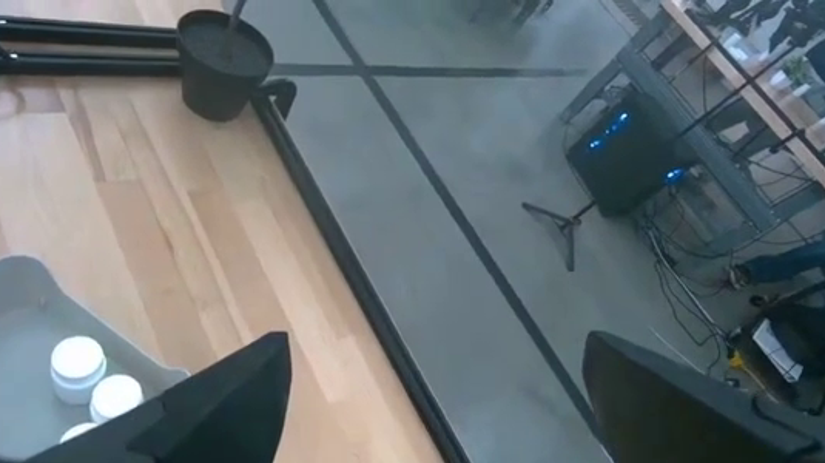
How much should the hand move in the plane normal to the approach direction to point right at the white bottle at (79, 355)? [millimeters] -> left: 269 mm / down: 148 mm
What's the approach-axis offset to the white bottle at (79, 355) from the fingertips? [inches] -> 10.3 in
